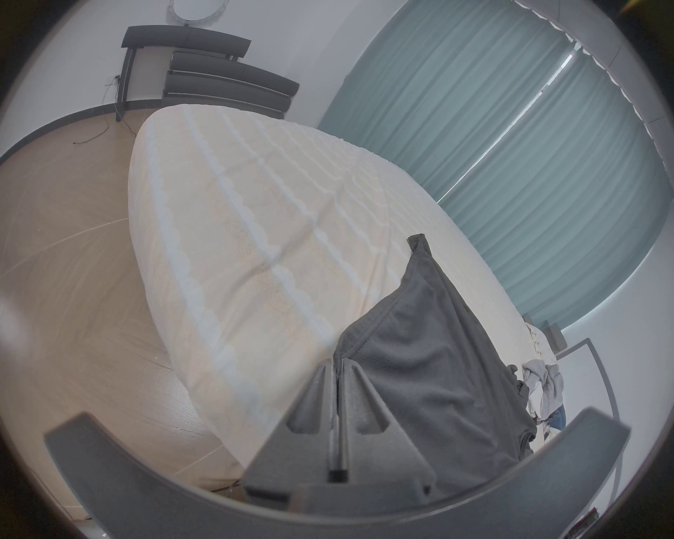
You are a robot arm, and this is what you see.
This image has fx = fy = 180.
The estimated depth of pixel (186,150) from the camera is 17.5 cm.
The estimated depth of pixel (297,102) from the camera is 146.7 cm.
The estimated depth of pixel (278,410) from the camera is 9.7 cm.
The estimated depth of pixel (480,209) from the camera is 120.4 cm.
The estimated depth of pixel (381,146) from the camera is 152.2 cm.
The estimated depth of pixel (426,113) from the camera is 116.5 cm.
